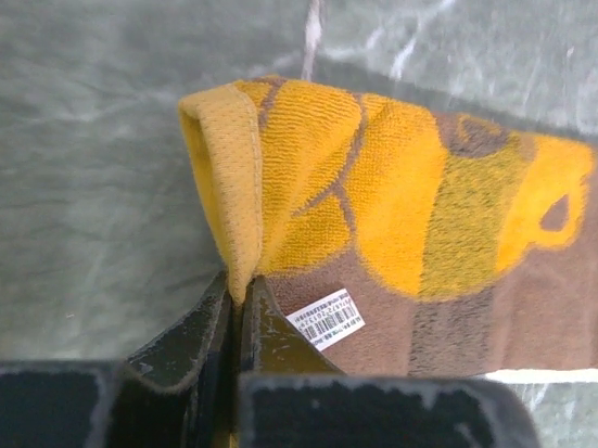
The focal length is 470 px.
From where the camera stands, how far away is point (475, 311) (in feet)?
0.739

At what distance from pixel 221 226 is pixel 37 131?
77mm

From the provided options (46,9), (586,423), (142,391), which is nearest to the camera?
(142,391)

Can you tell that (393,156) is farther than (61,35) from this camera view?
Yes

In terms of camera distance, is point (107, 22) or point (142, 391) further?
point (107, 22)

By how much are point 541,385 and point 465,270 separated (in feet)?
0.326

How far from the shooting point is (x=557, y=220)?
0.240 m

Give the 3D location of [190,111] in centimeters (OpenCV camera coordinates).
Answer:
(-3.0, -3.1, 12.7)

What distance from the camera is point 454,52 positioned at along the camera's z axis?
21.3 centimetres

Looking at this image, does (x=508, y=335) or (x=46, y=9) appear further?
(x=508, y=335)

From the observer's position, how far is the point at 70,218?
0.523ft

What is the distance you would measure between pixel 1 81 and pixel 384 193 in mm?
144

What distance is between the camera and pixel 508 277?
0.758 feet

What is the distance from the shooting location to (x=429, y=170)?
0.202 meters

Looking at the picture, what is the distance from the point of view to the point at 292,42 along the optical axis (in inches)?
7.22

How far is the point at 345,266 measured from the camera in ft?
0.631

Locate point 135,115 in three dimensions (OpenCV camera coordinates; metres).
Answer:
(-0.059, -0.039, 0.164)

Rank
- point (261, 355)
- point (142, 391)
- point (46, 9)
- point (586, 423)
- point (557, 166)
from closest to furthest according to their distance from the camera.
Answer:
1. point (142, 391)
2. point (261, 355)
3. point (46, 9)
4. point (557, 166)
5. point (586, 423)

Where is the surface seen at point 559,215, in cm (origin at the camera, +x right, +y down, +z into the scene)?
(12.8, -0.4, 24.0)

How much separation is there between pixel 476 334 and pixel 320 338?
0.086 metres

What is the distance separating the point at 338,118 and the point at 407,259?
69mm

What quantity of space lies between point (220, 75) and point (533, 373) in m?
0.219

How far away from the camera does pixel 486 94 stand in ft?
0.734
